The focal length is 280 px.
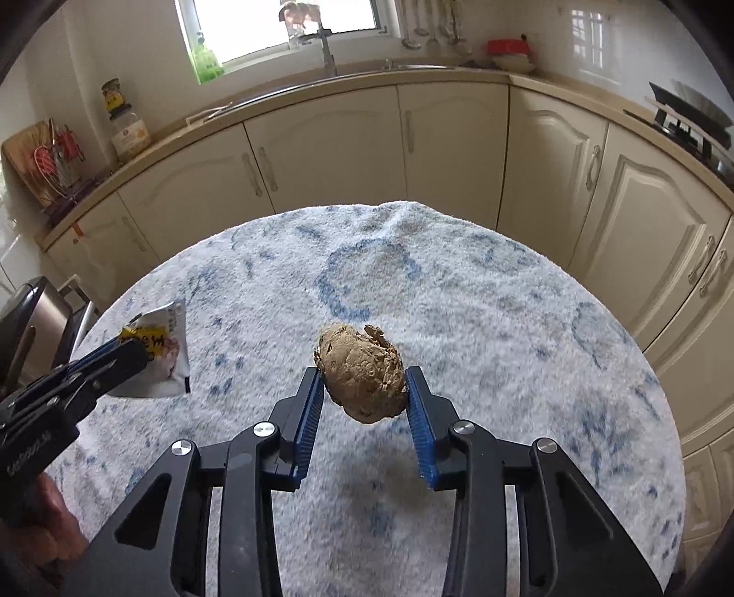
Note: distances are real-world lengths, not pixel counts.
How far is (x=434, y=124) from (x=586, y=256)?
2.056ft

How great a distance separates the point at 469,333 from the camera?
0.152 m

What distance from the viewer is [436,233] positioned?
212 mm

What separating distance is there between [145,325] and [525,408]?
0.209m

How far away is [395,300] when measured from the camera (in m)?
0.177

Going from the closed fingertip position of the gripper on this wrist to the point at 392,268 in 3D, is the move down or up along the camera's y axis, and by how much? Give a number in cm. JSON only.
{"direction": "up", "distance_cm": 5.9}

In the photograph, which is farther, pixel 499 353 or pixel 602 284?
pixel 602 284

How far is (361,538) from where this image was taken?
92 mm

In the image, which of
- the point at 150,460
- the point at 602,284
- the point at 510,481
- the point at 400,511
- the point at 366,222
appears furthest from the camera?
the point at 602,284

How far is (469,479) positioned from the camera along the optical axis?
0.055 metres

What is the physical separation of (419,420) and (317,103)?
75.8 cm

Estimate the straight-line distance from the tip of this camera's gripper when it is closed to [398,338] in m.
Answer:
0.039

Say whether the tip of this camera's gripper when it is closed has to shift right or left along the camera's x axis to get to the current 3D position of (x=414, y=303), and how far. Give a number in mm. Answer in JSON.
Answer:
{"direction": "right", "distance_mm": 33}

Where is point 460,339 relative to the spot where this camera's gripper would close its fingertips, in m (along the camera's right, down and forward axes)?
(0.055, -0.016, 0.022)

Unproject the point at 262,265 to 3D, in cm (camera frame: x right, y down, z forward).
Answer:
(-8.2, -3.0, 22.5)

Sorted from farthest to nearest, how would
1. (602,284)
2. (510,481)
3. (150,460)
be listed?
(602,284)
(150,460)
(510,481)

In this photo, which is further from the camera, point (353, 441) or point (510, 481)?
point (353, 441)

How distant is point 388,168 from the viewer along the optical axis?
790 mm

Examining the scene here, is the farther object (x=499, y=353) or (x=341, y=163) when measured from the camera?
(x=341, y=163)

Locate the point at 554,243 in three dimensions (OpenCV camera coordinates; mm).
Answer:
(677, -204, 802)

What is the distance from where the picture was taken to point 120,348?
0.363 feet

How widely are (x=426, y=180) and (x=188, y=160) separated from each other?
72.8cm

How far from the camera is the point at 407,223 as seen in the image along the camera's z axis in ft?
0.727

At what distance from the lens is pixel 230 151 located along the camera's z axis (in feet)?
2.004

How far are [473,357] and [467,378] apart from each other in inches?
0.52

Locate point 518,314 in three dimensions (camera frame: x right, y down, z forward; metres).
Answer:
(0.096, 0.008, 0.154)

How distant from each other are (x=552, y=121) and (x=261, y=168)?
869 millimetres
